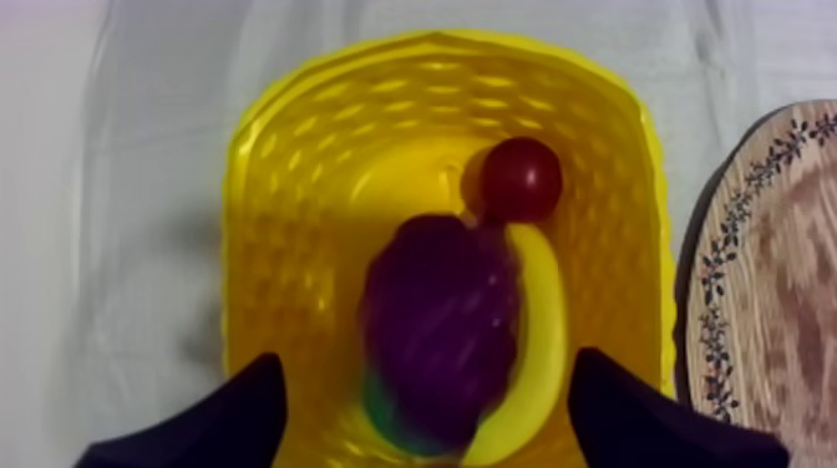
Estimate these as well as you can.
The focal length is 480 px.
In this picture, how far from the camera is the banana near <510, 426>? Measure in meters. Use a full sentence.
From where the picture was taken, the banana near <510, 426> is about 0.256m away.
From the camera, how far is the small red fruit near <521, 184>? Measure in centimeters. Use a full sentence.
The distance from the camera to the small red fruit near <521, 184> is 26.2cm.
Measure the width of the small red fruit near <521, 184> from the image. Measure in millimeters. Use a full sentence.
For the small red fruit near <521, 184>, the width is 46mm.
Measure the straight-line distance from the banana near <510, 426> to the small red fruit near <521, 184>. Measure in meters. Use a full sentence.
The banana near <510, 426> and the small red fruit near <521, 184> are 0.137m apart.
